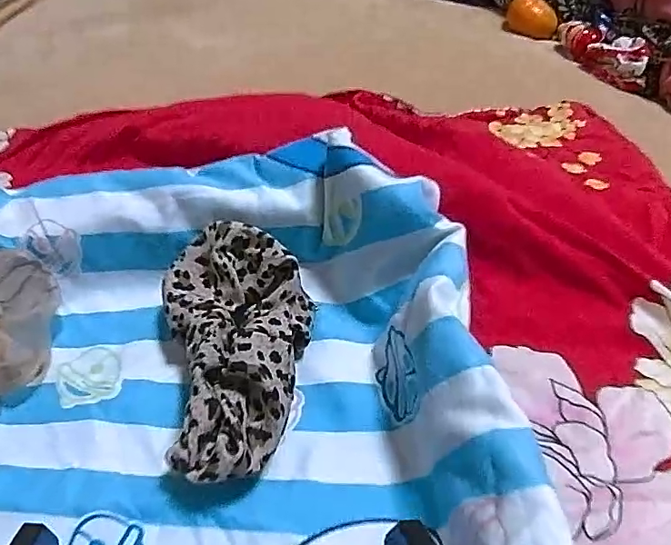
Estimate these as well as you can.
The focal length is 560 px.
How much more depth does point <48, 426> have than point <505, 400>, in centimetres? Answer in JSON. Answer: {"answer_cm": 4.2}
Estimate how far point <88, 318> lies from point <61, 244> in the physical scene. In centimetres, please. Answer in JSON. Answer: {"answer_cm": 4.1}
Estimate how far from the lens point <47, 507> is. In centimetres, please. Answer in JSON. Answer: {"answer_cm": 19.1}
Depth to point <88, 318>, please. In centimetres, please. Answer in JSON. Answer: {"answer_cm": 26.4}
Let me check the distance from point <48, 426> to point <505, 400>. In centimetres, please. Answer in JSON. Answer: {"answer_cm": 19.2}
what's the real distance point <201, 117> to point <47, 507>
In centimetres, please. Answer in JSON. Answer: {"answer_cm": 25.2}
